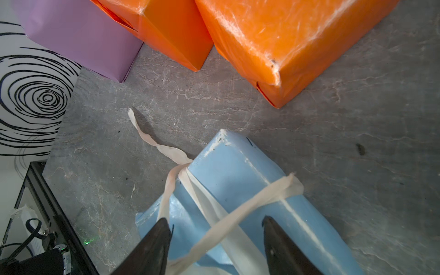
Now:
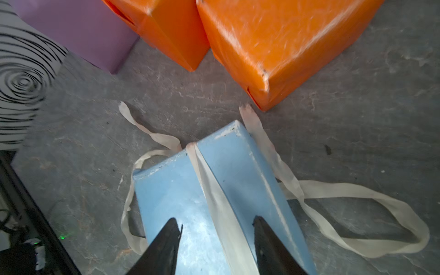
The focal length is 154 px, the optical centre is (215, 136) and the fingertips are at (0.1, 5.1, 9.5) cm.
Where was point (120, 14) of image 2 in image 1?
[119, 20]
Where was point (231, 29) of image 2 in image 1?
[232, 18]
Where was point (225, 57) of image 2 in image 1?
[228, 51]
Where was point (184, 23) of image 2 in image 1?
[181, 19]
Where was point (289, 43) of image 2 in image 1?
[303, 24]
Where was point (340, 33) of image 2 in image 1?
[371, 1]
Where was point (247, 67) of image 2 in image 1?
[253, 59]
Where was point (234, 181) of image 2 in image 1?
[238, 198]
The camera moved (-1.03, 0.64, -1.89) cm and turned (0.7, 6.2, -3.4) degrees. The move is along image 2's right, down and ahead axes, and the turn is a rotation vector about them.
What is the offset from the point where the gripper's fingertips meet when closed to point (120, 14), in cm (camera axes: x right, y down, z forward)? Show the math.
Match in image 1: (119, 20)
Lens distortion: small
With the camera's turn undone = (119, 20) rotated by (-0.7, -6.2, 3.4) degrees = (103, 8)
Shift in x = 103 - 120 = -17 px
Pixels from centre = 103 - 215 = -112 px
Depth = (focal length * move right - pixels from centre * move ahead) / shift = (154 * (-1.03) - (-112) * (-1.89)) / (-17) = (-158.62 - 211.68) / (-17) = -370.3 / (-17) = 21.8 cm
Right of the camera ~ -13.5 cm
Down from the camera ~ -16.3 cm
Offset = (right, down, depth) - fingertips = (-13.5, -16.3, 21.8) - (0.1, 5.1, 9.5) = (-13.6, -21.4, 12.3) cm
Between the fingers? no
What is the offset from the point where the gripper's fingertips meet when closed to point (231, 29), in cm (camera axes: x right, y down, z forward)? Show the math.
Match in image 1: (232, 18)
Lens distortion: small
With the camera's turn undone = (232, 18) rotated by (-0.7, -6.2, 3.4) degrees = (222, 23)
Shift in x = 222 - 231 = -9 px, too small to triangulate
Depth ~ 15.4 cm
Right of the camera ~ 1.6 cm
Down from the camera ~ -10.0 cm
Offset = (right, down, depth) - fingertips = (1.6, -10.0, 15.4) - (0.1, 5.1, 9.5) = (1.5, -15.1, 5.9) cm
Between the fingers? no
